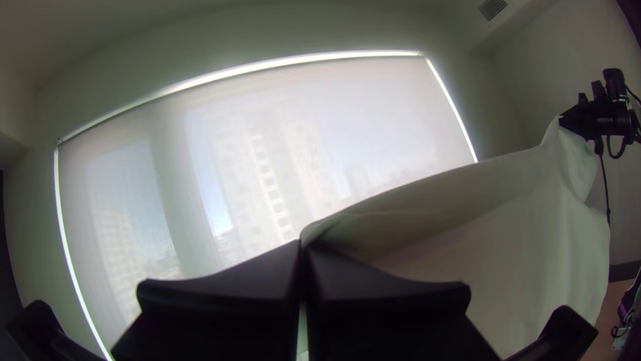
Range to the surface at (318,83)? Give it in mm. 920 mm
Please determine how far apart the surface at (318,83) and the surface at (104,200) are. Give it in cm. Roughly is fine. 94 cm
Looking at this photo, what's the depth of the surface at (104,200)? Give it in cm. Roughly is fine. 60 cm
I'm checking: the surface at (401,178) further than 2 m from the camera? no
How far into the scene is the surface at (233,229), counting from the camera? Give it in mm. 727 mm
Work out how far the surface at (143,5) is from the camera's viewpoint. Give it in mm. 591 mm
